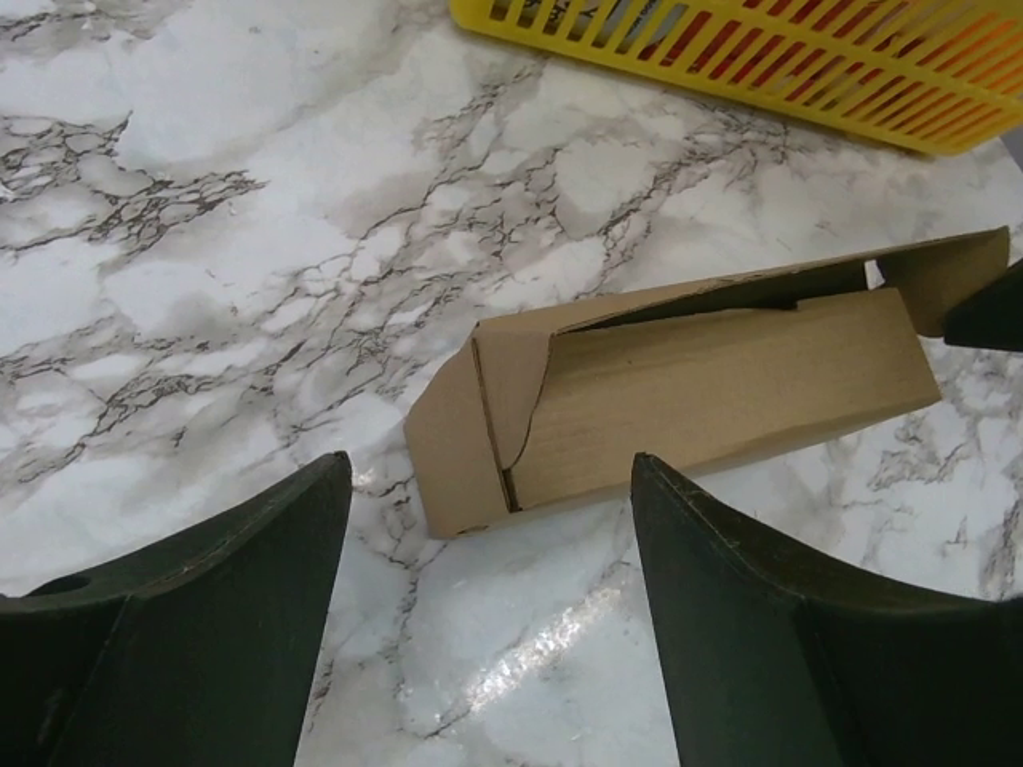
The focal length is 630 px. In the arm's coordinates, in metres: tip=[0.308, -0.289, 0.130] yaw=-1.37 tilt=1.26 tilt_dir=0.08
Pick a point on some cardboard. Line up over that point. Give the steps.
Cardboard: at (708, 374)
Spot straight below the gripper: (400, 533)
Offset right in the image: about 0.078 m
Offset up in the image: about 0.041 m
Image right, in the arm's axes = (cos(yaw), sin(yaw)) = (cos(-1.37), sin(-1.37)) = (0.199, -0.980)
Image up, in the arm's axes = (-sin(yaw), cos(yaw)) = (0.980, 0.199)
Move = offset right * image right + offset up * image up = 0.078 * (0.199, -0.980) + 0.041 * (0.980, 0.199) = (0.056, -0.068) m
Goal = tip + move = (0.308, -0.289) + (0.056, -0.068) = (0.364, -0.357) m
Length of the move = sqrt(0.056^2 + (-0.068)^2) = 0.088 m
Already lined up (within 0.02 m)? 0.088 >= 0.02, so no
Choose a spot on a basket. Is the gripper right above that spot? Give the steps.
Basket: at (921, 75)
Spot straight below the gripper: (400, 533)
Offset right in the image: about 0.269 m
Offset up in the image: about 0.264 m
Image right, in the arm's axes = (cos(yaw), sin(yaw)) = (cos(-1.37), sin(-1.37)) = (0.199, -0.980)
Image up, in the arm's axes = (-sin(yaw), cos(yaw)) = (0.980, 0.199)
Move = offset right * image right + offset up * image up = 0.269 * (0.199, -0.980) + 0.264 * (0.980, 0.199) = (0.312, -0.211) m
Goal = tip + move = (0.308, -0.289) + (0.312, -0.211) = (0.620, -0.500) m
Length of the move = sqrt(0.312^2 + (-0.211)^2) = 0.377 m
Lined up (within 0.02 m)? 0.377 >= 0.02, so no
